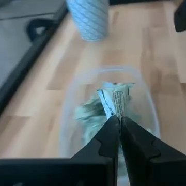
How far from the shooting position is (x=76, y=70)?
12.27 inches

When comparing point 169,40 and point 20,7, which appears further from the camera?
point 20,7

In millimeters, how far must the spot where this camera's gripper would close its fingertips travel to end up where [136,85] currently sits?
159

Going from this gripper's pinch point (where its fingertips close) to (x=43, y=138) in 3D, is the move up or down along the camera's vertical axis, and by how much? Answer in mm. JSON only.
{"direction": "down", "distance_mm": 41}

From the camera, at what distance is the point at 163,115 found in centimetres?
21.0

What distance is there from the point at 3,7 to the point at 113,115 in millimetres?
4210

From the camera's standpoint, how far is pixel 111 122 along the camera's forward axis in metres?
0.093

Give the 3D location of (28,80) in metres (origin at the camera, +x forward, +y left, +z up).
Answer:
(0.320, 0.120, 0.022)

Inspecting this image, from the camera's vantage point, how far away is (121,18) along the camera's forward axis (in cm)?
41.2

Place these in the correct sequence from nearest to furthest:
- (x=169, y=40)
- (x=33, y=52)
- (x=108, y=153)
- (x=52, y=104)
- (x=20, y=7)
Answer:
1. (x=108, y=153)
2. (x=52, y=104)
3. (x=169, y=40)
4. (x=33, y=52)
5. (x=20, y=7)

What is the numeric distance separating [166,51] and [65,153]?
24.1 centimetres

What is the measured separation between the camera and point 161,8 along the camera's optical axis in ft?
1.336

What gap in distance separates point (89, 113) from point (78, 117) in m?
0.013

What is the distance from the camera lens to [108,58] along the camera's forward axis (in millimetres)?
316

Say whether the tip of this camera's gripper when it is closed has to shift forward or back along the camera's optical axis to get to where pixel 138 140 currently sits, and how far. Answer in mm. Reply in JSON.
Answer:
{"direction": "back", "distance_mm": 38}

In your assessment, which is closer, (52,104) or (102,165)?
(102,165)

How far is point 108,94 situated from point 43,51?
0.989 ft

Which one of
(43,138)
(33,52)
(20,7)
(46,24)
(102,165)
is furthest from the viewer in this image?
(20,7)

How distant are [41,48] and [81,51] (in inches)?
3.70

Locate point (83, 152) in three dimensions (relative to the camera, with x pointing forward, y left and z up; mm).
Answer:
(62, 3, -22)

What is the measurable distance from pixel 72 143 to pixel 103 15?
25.1cm

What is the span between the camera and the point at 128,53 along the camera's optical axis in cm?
31.4

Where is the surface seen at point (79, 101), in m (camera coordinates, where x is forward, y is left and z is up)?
(0.257, 0.020, -0.014)

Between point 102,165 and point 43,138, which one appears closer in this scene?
point 102,165

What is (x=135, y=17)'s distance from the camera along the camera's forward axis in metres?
0.405

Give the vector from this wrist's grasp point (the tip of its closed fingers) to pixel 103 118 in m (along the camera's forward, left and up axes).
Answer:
(0.060, 0.007, -0.006)

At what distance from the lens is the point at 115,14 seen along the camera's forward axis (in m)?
0.433
